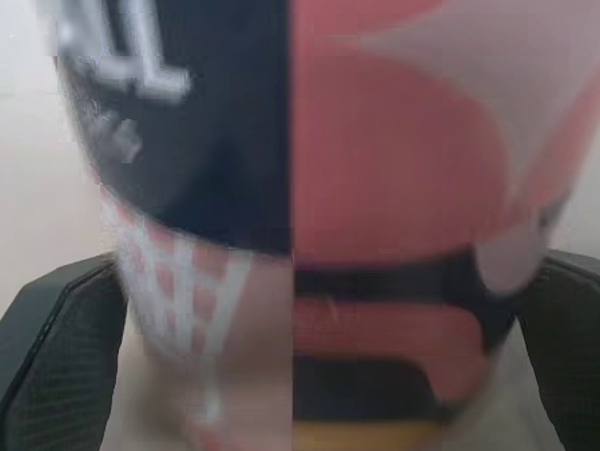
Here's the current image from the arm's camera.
3D distance between the spot at (340,388) and the spot at (63,329) (cm): 3.8
depth at the spot at (340,388) (cm): 7.1
the spot at (313,271) observed depth (cm): 6.1
the spot at (368,383) depth (from camera) (cm): 7.1
depth of the spot at (491,288) (cm): 7.0
camera depth of the spot at (63,329) (cm): 6.6
